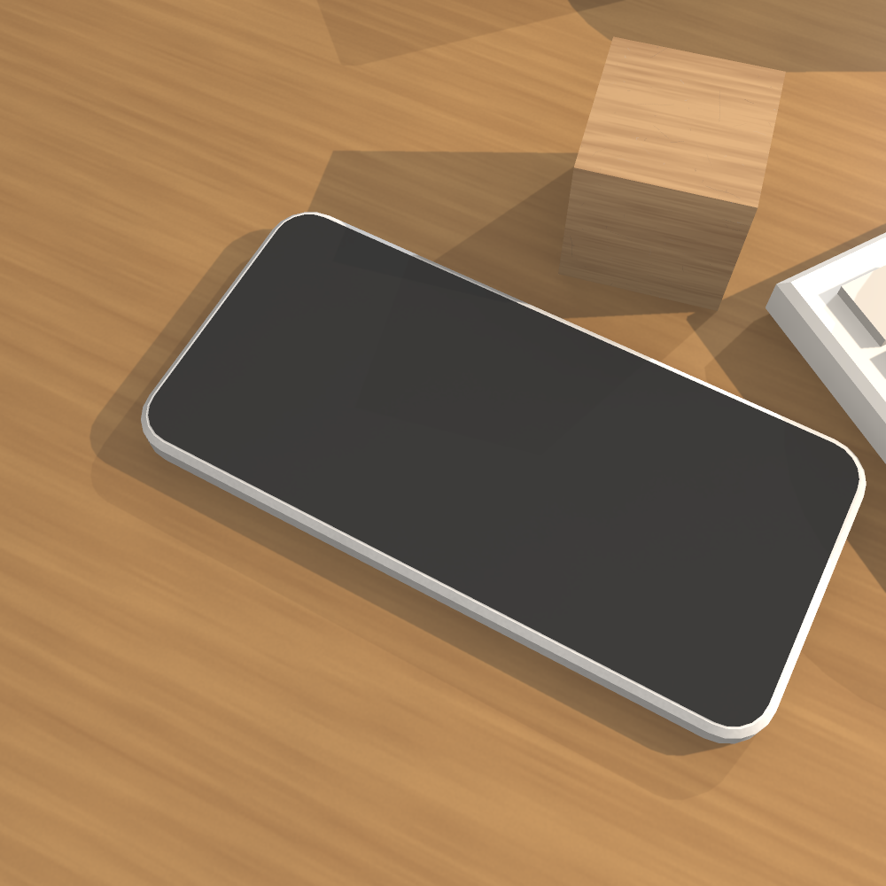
Operator: Guess how far the phone at (516, 470) is from the lens. I need it in centimetres.
Robot: Approximately 24.0 centimetres.
Operator: Compute the depth of the point at (291, 510) in camera coordinates. I need it in centimetres.
Robot: Approximately 23.6 centimetres.
Operator: Using depth, how far is the block at (669, 172) from the phone at (516, 470) (centimetres)?
Robot: Approximately 7.1 centimetres.
Operator: Quick one: depth of the block at (669, 172) (centimetres)?
Robot: Approximately 23.6 centimetres.
Operator: how far away is the point at (229, 622) from the point at (804, 558)
I need it in centimetres.
Robot: Approximately 12.1 centimetres.
Operator: The point at (869, 638) — depth (centimetres)?
Robot: Approximately 23.1 centimetres.
Operator: What's the spatial distance between the point at (869, 638) and the point at (296, 336) (centimetres)?
Robot: Approximately 14.1 centimetres.
Operator: Tell me how far into the scene the point at (804, 558) sits, measured from the camera. I need it in centimetres.
Robot: Approximately 23.0 centimetres.
